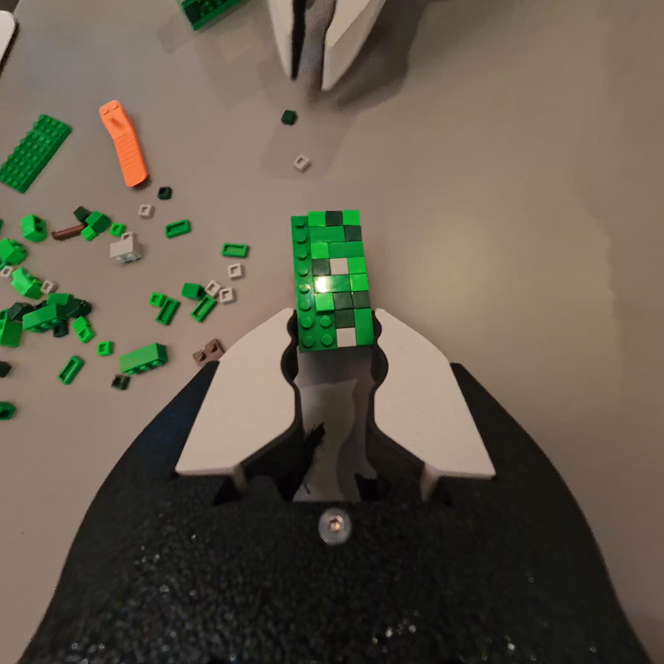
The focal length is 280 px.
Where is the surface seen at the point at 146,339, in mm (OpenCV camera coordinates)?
(-113, 5, 169)

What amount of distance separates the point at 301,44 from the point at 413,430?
220 millimetres

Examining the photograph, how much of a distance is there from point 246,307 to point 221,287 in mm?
20

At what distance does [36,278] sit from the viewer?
0.191m

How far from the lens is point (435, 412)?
0.076 metres

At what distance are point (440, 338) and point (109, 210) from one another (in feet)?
0.776

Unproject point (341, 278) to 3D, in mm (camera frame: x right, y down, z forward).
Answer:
(4, -24, 123)

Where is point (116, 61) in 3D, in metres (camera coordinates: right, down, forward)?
(-0.178, -0.223, 0.230)

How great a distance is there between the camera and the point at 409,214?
160 millimetres

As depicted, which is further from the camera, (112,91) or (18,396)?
(112,91)

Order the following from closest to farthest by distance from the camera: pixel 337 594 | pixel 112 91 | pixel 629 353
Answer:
pixel 337 594 → pixel 629 353 → pixel 112 91

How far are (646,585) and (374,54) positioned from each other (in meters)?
0.313

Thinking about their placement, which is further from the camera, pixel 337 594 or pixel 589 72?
pixel 589 72

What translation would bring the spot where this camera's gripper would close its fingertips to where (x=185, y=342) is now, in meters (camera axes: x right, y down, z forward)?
(-0.088, 0.015, 0.021)

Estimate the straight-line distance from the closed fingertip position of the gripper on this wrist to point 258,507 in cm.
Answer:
10.2

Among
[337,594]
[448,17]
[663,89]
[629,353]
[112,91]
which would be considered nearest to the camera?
[337,594]

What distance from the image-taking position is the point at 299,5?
6.05 inches

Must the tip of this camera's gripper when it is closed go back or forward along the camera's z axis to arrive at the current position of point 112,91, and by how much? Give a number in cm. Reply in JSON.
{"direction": "forward", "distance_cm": 7.9}

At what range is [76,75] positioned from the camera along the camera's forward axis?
23.5cm

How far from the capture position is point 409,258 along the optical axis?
15.4 cm

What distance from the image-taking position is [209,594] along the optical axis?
0.137 ft

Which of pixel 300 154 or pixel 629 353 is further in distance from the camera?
pixel 300 154

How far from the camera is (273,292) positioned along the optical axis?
0.163 meters

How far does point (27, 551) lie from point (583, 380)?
29.7 cm

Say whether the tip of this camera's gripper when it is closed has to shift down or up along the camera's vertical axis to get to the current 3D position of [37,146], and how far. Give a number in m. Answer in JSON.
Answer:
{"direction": "up", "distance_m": 0.135}

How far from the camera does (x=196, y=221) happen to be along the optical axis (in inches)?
7.19

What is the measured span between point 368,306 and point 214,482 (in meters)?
0.085
